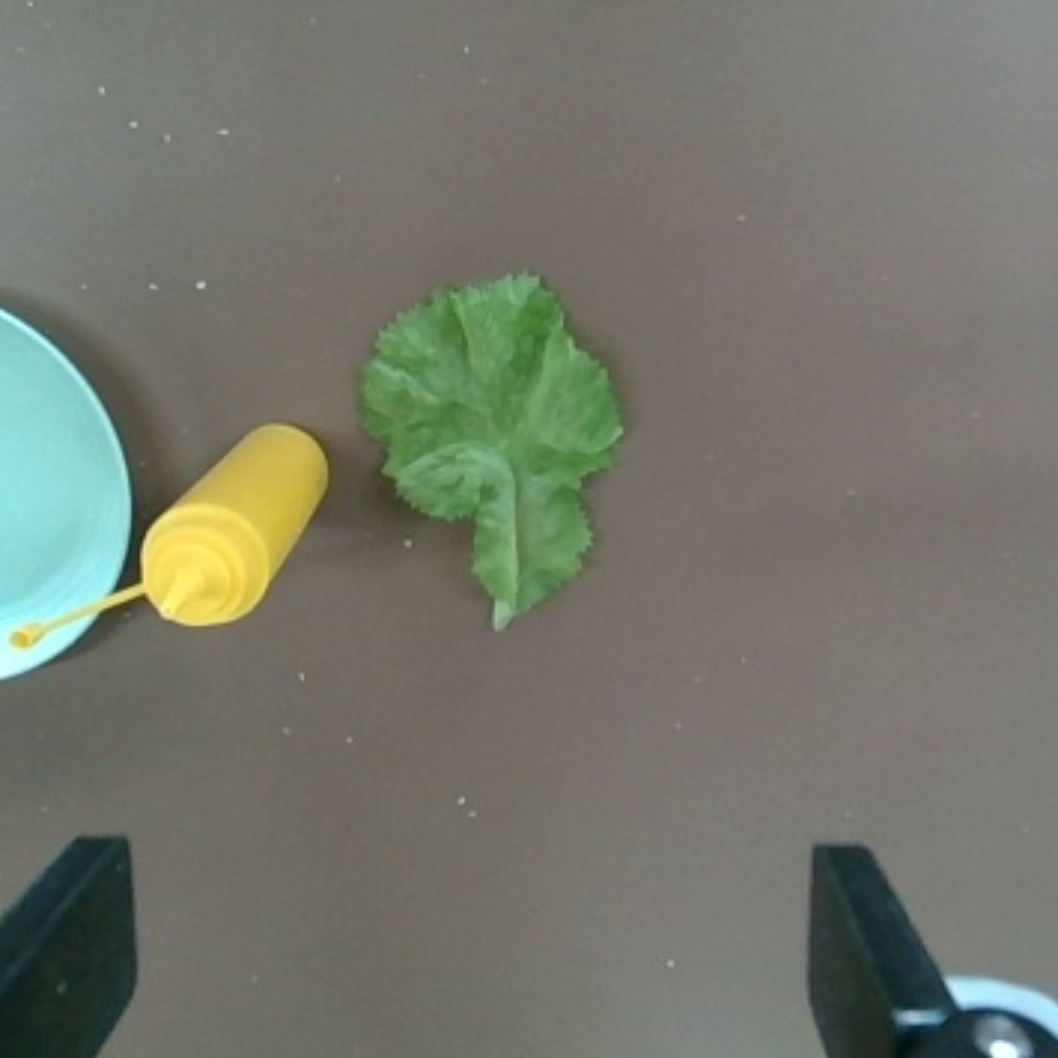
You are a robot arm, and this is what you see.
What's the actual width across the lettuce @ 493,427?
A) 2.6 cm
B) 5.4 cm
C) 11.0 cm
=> C) 11.0 cm
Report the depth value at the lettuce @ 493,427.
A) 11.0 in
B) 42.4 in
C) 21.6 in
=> C) 21.6 in
